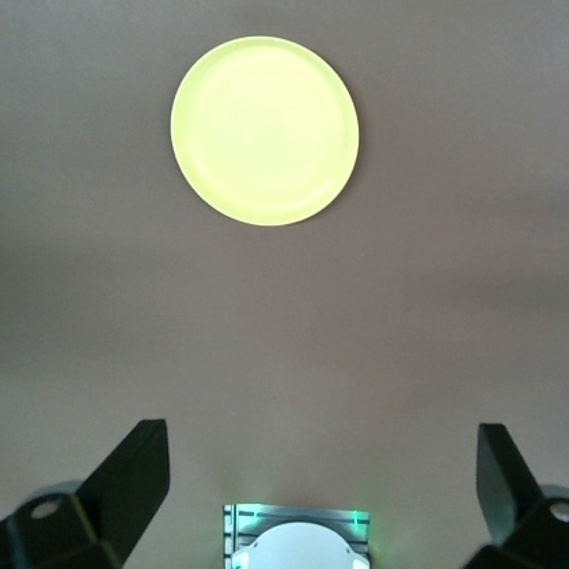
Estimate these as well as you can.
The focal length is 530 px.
measured fingertip distance to the yellow plate seen at <266, 129> = 41 centimeters
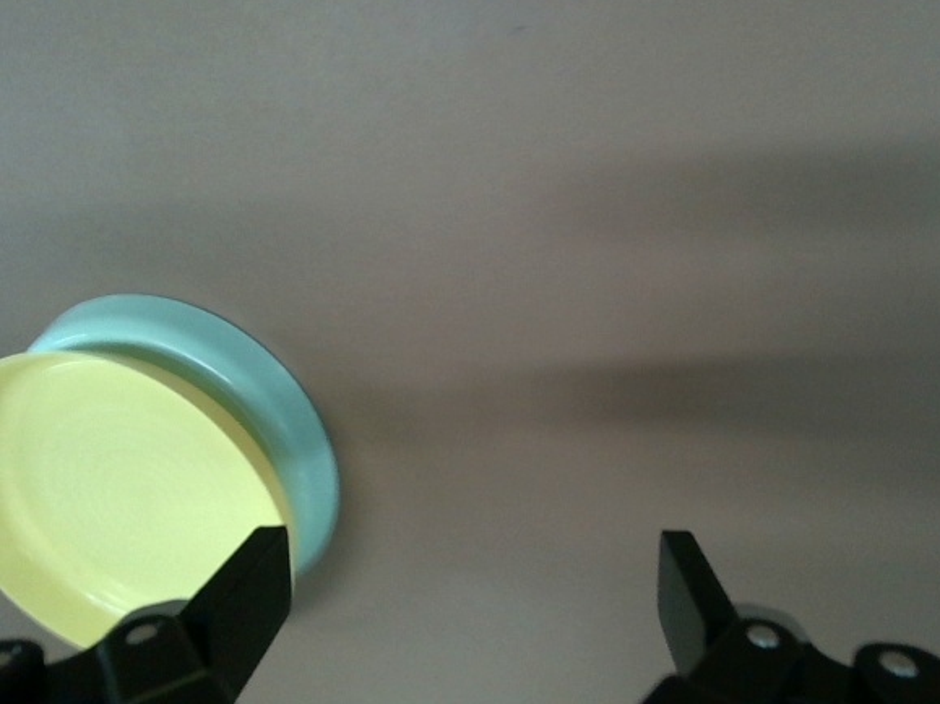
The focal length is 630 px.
measured fingertip distance to the green plate seen at <276, 396> = 16 centimeters
